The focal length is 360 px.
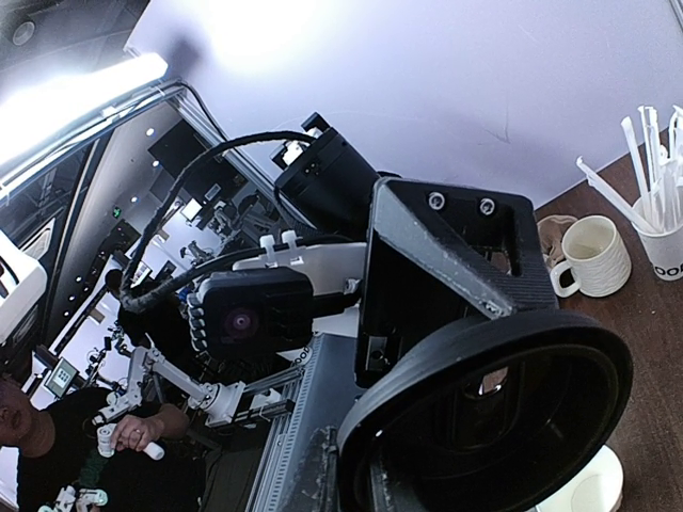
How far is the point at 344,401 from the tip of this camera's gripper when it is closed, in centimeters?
69.6

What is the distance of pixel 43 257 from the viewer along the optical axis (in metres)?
4.226

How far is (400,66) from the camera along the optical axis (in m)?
0.646

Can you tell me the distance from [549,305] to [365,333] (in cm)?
9.8

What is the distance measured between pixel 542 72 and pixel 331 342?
824 millimetres

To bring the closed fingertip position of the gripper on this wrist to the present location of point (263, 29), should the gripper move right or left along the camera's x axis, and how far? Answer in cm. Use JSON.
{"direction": "left", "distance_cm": 17.3}

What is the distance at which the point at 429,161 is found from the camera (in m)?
0.762

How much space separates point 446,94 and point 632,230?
0.438m

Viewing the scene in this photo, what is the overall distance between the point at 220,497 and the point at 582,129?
125.8cm

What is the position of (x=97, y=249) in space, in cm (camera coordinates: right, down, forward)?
(-399.7, -6.2, 487.4)

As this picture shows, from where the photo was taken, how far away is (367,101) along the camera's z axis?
0.703 m

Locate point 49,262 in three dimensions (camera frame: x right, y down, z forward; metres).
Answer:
(-4.741, 0.160, 4.433)

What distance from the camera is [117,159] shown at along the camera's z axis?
13.648 ft

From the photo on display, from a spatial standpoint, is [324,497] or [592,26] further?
[592,26]

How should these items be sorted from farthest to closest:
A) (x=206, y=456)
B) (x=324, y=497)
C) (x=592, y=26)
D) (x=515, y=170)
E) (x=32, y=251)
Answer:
(x=32, y=251), (x=206, y=456), (x=515, y=170), (x=592, y=26), (x=324, y=497)

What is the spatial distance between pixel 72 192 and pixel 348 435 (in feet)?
17.870

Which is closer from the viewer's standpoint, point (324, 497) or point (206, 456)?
point (324, 497)

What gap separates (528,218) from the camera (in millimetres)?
124

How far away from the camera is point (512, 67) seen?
1.960 ft

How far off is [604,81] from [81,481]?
1.538 m

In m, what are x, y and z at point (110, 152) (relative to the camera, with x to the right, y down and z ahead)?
(-3.146, -1.344, 3.993)

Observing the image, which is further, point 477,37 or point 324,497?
point 477,37

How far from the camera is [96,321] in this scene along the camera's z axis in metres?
2.820

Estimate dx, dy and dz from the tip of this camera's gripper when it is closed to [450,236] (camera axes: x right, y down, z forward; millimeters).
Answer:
(31, -60, 18)

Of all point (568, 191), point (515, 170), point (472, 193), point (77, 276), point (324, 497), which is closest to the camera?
point (324, 497)

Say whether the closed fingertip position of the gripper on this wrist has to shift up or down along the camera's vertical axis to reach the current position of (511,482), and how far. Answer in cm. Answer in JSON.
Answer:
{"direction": "down", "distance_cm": 2.7}

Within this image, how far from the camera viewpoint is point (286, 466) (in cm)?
70.1
